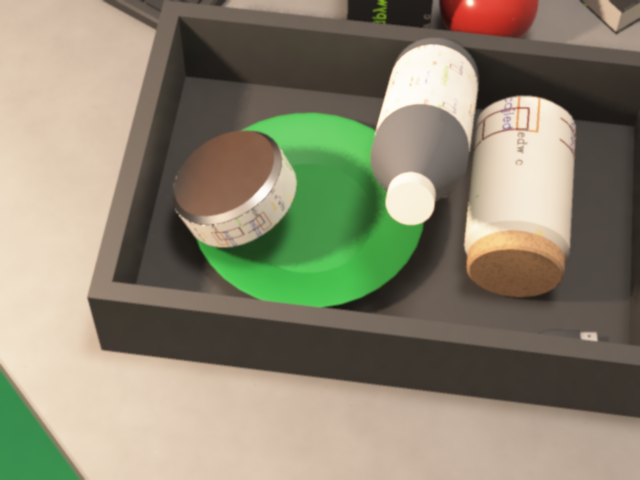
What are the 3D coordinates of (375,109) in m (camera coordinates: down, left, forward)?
(-0.102, -0.043, 1.097)

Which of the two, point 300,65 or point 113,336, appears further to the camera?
point 300,65

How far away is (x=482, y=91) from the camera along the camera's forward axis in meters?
1.079

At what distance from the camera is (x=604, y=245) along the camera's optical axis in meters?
1.032

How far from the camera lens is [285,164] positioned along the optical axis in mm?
982

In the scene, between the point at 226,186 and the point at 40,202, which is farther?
the point at 40,202

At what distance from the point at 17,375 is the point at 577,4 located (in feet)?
1.779

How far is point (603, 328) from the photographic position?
3.264ft

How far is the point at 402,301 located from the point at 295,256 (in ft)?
0.277

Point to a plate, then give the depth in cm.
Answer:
(323, 221), 103.7 cm

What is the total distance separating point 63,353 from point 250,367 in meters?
0.132

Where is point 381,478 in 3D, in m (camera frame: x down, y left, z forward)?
(0.159, -0.041, 0.937)

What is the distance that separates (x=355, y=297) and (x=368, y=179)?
0.358 feet

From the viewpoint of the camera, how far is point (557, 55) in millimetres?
1034

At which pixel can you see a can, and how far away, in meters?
(234, 188), 0.971 meters

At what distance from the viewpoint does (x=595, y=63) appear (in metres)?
1.033

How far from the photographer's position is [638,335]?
3.128 ft

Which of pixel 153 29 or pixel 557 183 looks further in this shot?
pixel 153 29

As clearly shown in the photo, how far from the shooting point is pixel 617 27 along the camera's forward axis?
1139 millimetres
